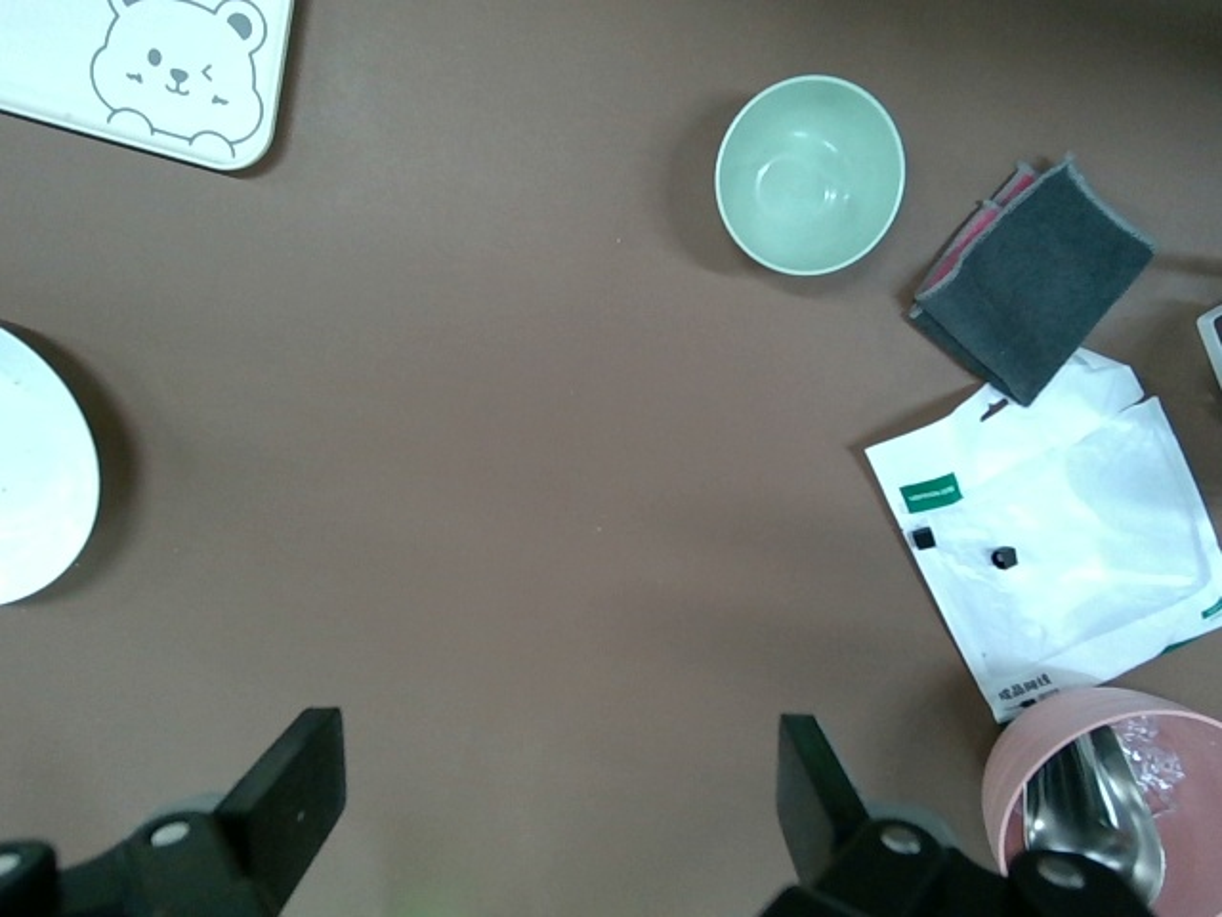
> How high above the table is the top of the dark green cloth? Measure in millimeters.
Its top is 16 mm up.
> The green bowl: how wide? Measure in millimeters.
118 mm wide.
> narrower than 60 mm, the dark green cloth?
Nope
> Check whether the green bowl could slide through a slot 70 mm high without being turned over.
Yep
